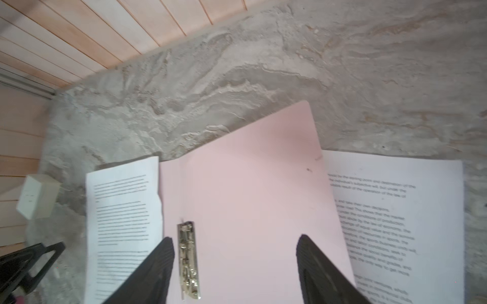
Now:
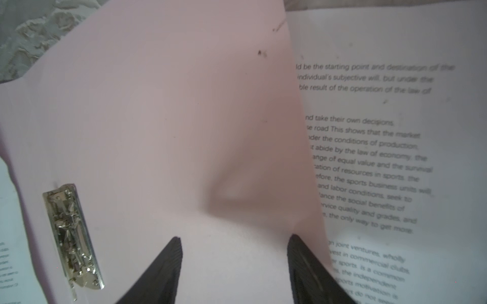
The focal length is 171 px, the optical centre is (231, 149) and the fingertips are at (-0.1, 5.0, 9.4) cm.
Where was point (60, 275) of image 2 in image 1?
[176, 281]
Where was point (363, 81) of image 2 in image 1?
[369, 187]
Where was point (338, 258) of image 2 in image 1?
[366, 288]
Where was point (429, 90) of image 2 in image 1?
[404, 196]
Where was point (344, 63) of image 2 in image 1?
[358, 177]
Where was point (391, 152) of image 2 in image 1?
[389, 226]
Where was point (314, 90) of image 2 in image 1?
[344, 188]
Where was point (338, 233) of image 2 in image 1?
[365, 272]
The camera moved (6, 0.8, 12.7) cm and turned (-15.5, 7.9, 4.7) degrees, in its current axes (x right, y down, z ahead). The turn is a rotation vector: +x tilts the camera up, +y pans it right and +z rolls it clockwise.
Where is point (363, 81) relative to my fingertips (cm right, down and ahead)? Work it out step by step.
Same point in image 1: (369, 187)
Lens distortion: small, but non-square pixels can throw off triangulation
Depth ≈ 9.8 cm
Right of the camera ≈ 7.6 cm
Down from the camera ≈ -3.7 cm
Offset = (right, down, depth) - fingertips = (7.6, -3.7, 9.8) - (-0.1, 5.0, 9.4) = (7.7, -8.7, 0.4) cm
Between the fingers? no
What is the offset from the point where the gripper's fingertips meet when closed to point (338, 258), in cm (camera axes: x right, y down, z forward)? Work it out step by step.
Same point in image 1: (366, 288)
Lens distortion: small, but non-square pixels can throw off triangulation
Depth ≈ 11.4 cm
Right of the camera ≈ 7.2 cm
Down from the camera ≈ 6.8 cm
Offset = (right, down, depth) - fingertips = (7.2, 6.8, 11.4) - (-0.1, 5.0, 9.4) = (7.3, 1.8, 2.0) cm
Between the fingers? no
